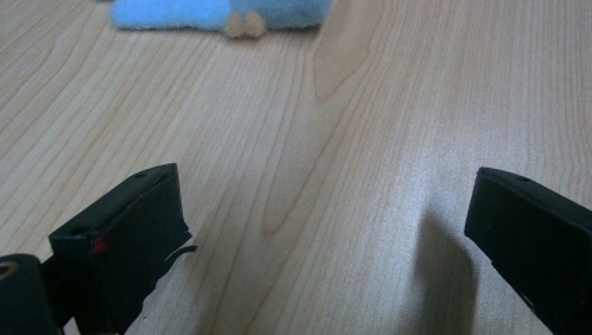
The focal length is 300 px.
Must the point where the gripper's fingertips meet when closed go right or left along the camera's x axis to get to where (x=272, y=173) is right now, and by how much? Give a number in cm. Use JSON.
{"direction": "left", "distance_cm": 1.8}

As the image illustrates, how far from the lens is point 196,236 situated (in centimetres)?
10.3

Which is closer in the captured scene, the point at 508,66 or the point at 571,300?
the point at 571,300

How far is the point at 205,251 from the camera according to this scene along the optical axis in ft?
0.331

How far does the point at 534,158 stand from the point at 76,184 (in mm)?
171

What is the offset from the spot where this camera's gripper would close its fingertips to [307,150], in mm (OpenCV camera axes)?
(-5, -14, 2)

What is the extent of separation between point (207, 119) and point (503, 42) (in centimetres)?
13.6

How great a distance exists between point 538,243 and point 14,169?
0.170m

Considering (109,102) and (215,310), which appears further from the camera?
(109,102)

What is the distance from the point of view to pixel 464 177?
0.110m

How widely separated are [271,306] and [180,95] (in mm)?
91

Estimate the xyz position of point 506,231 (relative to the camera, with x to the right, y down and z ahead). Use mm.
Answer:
(52, 16, 74)

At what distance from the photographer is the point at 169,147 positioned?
0.118 m

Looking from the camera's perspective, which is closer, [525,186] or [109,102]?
[525,186]

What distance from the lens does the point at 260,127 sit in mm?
121

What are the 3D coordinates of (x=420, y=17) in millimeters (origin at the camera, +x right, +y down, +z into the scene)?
(60, -72, 144)

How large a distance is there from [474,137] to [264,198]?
84 millimetres

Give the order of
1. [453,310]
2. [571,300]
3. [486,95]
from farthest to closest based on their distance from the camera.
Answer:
1. [486,95]
2. [453,310]
3. [571,300]

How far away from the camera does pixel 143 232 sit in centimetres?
7.1

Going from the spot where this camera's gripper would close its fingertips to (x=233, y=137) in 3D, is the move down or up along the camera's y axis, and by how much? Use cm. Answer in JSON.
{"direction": "up", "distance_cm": 1.9}

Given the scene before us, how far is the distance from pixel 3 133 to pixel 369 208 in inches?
5.85

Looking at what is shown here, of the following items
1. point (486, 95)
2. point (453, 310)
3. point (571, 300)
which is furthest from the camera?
point (486, 95)

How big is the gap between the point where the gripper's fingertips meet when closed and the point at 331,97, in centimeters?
3.9

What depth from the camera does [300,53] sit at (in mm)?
137

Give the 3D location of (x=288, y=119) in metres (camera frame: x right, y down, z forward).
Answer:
(-0.003, -0.019, 0.122)

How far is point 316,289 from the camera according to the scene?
95 mm

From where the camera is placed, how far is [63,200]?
0.361 feet
